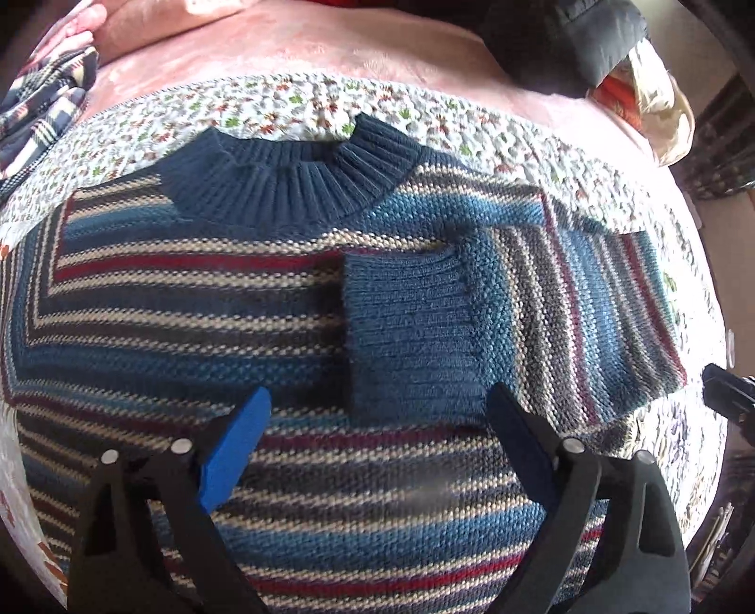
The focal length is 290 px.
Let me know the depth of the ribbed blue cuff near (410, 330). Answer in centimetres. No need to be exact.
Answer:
13 centimetres
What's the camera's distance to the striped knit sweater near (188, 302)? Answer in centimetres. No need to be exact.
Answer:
13 centimetres
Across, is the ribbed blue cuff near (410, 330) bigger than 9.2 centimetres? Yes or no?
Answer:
No
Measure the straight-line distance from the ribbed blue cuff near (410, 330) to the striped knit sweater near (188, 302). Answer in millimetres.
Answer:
116 millimetres
